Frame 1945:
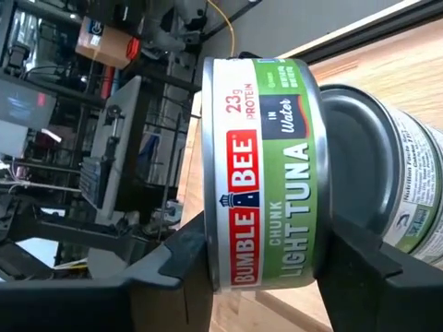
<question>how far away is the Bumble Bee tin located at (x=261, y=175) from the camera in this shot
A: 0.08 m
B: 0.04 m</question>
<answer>A</answer>
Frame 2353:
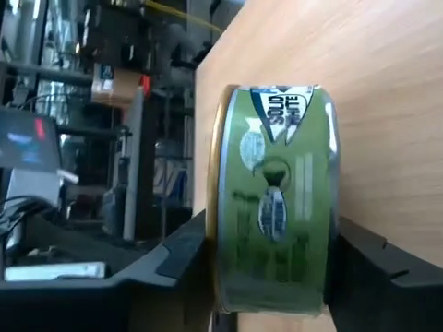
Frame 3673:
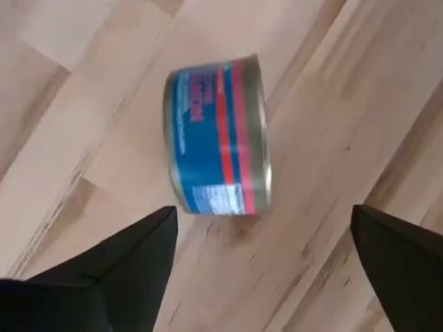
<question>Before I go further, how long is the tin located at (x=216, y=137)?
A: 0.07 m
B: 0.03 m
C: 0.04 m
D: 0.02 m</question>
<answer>A</answer>
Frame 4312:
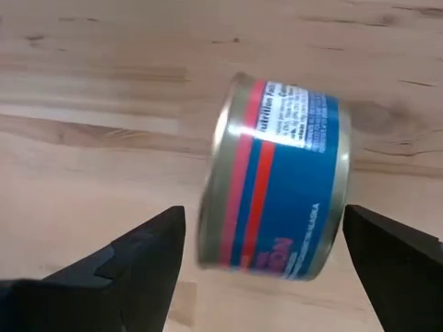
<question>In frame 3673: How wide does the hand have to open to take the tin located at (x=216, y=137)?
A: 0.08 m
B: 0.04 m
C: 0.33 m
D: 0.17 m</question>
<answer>B</answer>
